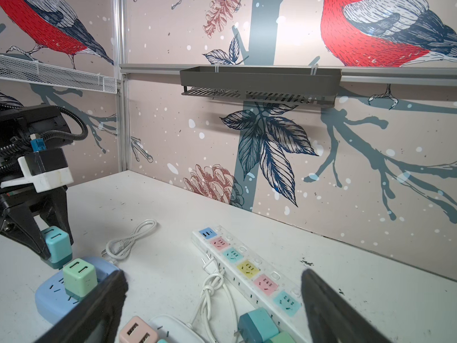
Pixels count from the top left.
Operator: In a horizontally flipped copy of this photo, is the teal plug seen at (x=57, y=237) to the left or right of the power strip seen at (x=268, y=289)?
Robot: right
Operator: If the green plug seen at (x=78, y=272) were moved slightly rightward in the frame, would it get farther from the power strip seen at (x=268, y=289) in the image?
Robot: no
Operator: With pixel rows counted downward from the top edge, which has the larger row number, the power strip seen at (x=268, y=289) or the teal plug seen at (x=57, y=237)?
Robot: the power strip
